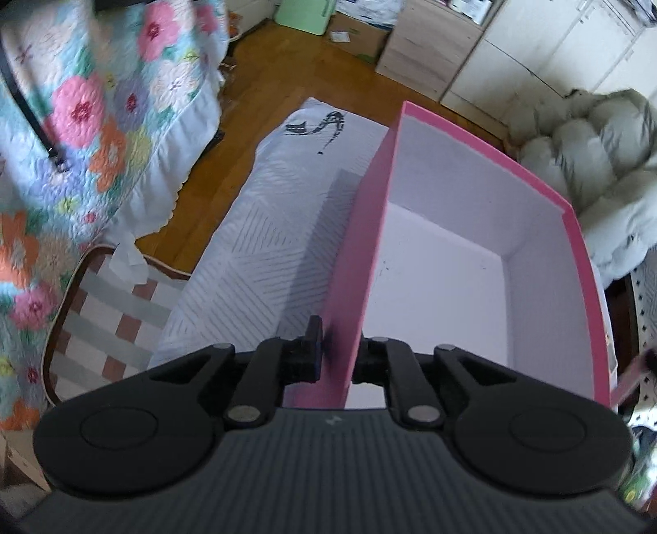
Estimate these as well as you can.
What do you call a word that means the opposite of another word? An antonym
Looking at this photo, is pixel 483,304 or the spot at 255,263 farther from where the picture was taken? From the camera's viewpoint, the farther of pixel 483,304 and the spot at 255,263 is pixel 483,304.
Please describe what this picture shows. A black gripper pinches the rim of an open, empty pink and white box in a room with a wooden floor, a floral quilted cover on the left and a puffy grey-green item on the right.
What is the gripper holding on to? The black gripper is holding the edge of an open box that is pink outside and white inside.
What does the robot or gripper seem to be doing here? It seems to be gripping an open box by its rim, perhaps to move or lift it.
